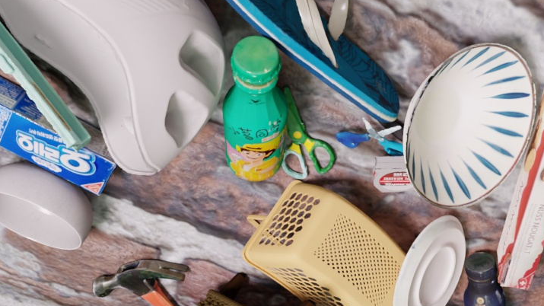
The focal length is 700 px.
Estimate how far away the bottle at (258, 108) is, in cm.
72.3
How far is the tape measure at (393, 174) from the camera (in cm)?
83.3
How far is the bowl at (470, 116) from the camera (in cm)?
75.1
